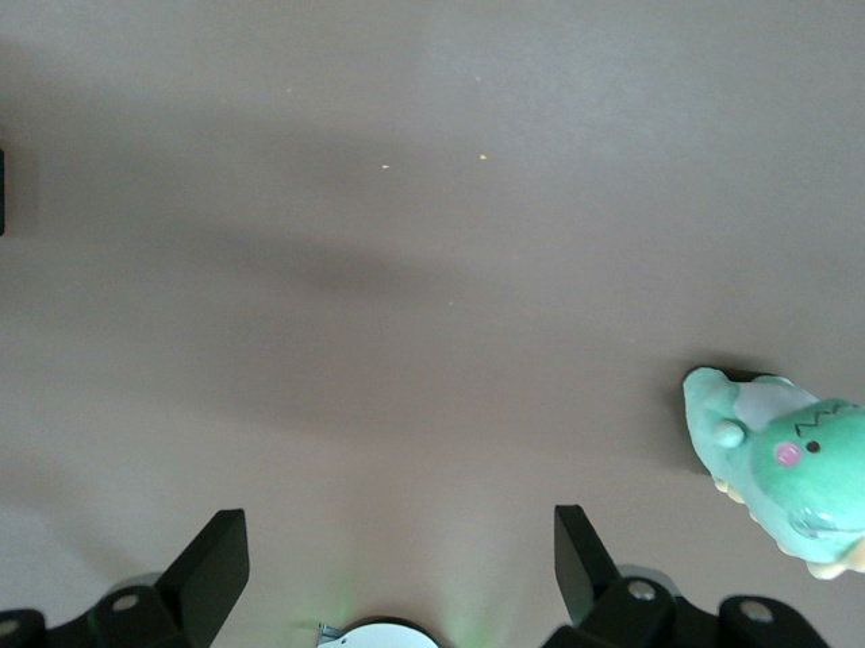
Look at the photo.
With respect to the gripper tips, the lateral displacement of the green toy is 26.6 cm to the right.
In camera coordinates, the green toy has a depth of 38.2 cm.
